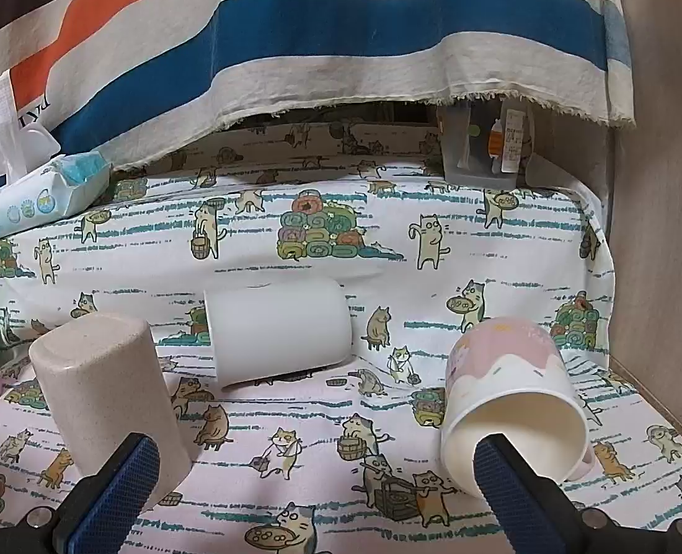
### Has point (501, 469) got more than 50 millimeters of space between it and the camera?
Yes

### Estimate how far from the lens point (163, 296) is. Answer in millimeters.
Approximately 333 millimeters.

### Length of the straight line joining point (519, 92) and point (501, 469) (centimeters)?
Best guess: 26.4 centimeters.

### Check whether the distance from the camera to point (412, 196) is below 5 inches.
No

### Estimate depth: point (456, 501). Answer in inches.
Roughly 7.2 inches.

